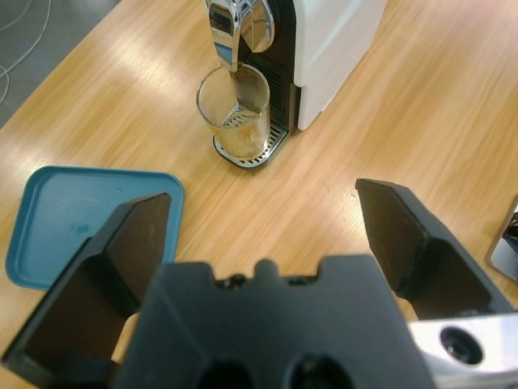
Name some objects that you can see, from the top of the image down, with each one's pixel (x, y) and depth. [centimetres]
- white coffee machine: [305, 50]; 19.0 cm
- clear glass cup: [235, 106]; 31.5 cm
- blue plastic tray: [61, 207]; 34.0 cm

